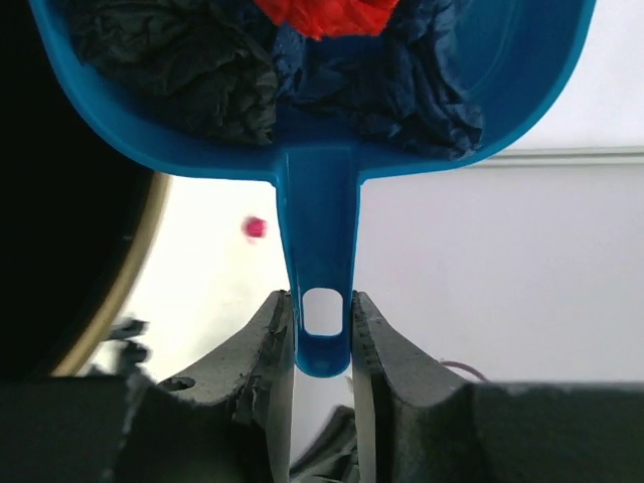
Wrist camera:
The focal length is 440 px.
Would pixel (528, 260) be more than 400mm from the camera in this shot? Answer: yes
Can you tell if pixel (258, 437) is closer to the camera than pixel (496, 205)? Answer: yes
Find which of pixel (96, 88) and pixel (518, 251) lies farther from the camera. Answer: pixel (518, 251)
